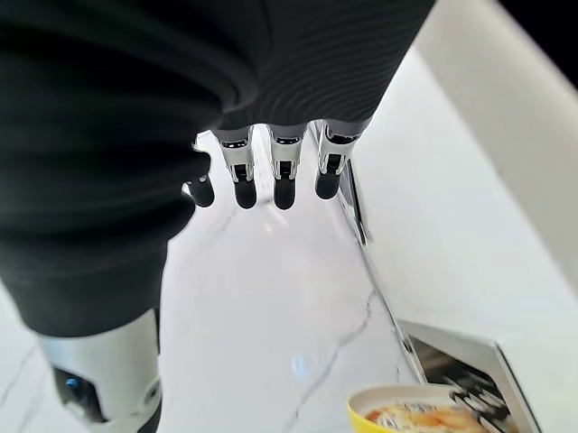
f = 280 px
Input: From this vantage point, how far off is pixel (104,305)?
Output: about 5.8 cm
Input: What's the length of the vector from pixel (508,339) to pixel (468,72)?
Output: about 14.0 cm
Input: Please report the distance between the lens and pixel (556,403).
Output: about 12.5 cm
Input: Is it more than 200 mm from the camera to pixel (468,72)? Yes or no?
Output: no
